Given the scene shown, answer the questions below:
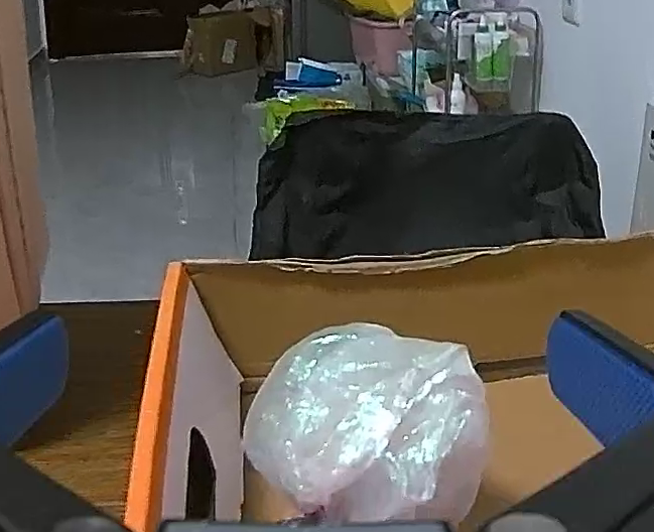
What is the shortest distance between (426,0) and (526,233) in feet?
3.99

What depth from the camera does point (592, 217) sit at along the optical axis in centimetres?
104.5

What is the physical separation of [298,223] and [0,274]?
0.79 meters

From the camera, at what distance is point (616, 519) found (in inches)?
2.66

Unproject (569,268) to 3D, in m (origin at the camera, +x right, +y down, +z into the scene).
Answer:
(0.111, 0.004, 0.336)

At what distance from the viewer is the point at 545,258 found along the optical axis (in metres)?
0.33

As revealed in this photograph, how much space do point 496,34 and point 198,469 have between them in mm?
1623

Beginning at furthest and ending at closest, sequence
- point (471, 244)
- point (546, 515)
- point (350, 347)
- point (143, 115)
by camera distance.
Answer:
point (143, 115) > point (471, 244) > point (350, 347) > point (546, 515)

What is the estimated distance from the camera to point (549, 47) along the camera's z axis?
5.797 ft

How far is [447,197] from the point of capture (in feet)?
3.55

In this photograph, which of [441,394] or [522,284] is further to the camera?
[522,284]

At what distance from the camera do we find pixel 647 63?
1.33m

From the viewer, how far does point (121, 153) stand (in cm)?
289.9

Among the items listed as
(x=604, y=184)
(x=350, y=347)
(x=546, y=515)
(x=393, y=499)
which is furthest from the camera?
(x=604, y=184)

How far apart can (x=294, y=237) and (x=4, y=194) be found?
2.545 ft

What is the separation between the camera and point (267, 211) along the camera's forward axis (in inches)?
41.15

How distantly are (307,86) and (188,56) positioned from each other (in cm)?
149.1

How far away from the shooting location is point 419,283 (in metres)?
0.33

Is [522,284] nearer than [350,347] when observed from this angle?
No

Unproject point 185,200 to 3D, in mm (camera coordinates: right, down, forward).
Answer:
(-474, -217, 2506)

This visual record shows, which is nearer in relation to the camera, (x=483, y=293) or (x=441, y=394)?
(x=441, y=394)

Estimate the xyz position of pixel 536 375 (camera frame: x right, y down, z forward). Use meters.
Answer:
(0.100, 0.055, 0.353)

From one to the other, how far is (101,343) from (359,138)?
2.503ft
